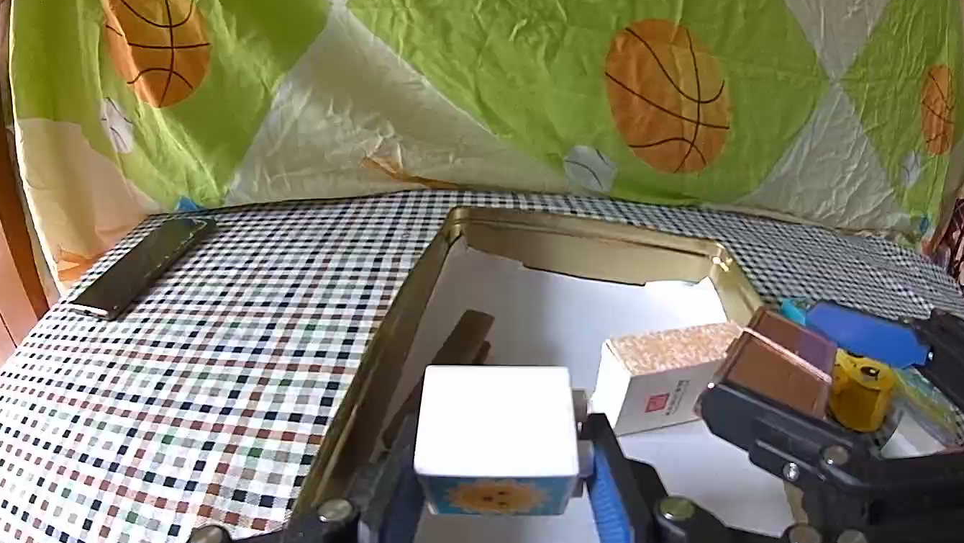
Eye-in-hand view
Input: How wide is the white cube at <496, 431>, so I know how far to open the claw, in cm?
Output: 3.8 centimeters
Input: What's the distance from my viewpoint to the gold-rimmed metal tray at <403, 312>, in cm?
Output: 21.9 centimeters
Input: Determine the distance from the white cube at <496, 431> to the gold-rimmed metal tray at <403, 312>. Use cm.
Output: 13.0 centimeters
